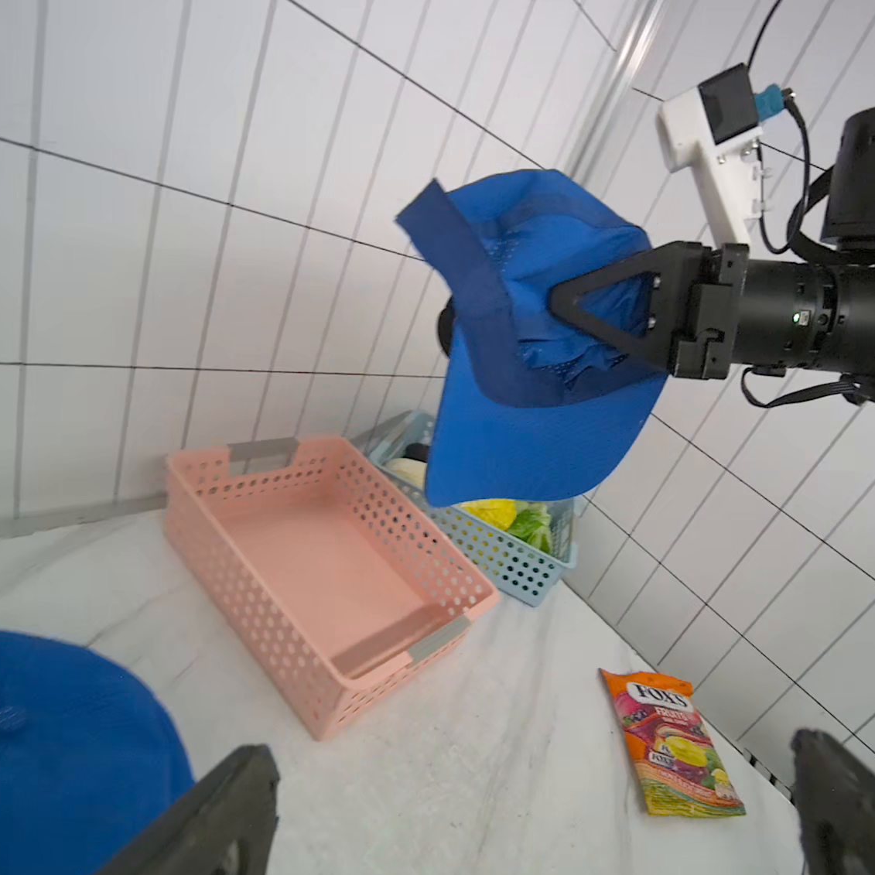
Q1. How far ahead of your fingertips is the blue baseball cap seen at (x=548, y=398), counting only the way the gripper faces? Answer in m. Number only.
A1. 0.237

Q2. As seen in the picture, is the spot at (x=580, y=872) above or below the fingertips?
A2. below

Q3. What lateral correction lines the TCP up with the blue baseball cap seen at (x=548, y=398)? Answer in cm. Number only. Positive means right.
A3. 2.4

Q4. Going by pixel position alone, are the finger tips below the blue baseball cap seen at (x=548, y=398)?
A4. yes

